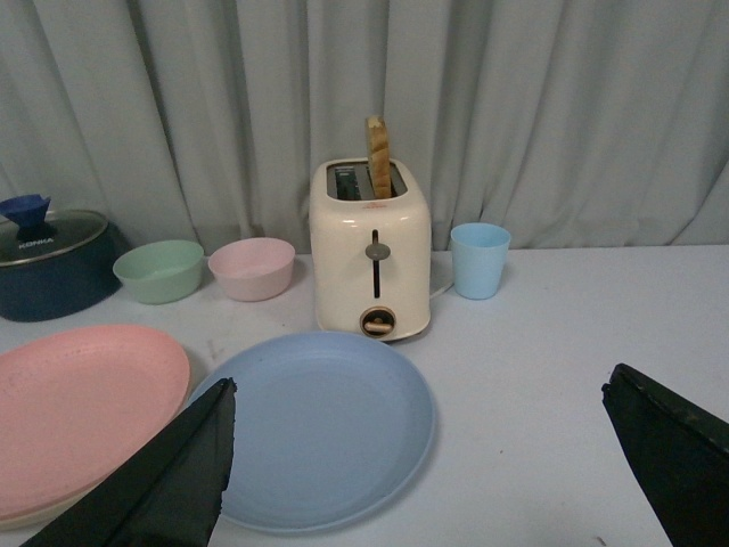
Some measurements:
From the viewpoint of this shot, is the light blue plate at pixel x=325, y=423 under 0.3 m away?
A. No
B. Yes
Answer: A
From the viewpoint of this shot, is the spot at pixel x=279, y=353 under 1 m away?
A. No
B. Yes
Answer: B
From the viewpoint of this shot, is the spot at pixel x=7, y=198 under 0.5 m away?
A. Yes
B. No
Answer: B
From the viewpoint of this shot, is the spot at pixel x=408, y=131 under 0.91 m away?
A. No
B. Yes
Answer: B
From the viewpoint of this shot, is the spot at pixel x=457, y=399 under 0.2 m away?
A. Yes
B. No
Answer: B
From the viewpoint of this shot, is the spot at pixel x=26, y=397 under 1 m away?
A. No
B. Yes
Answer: B
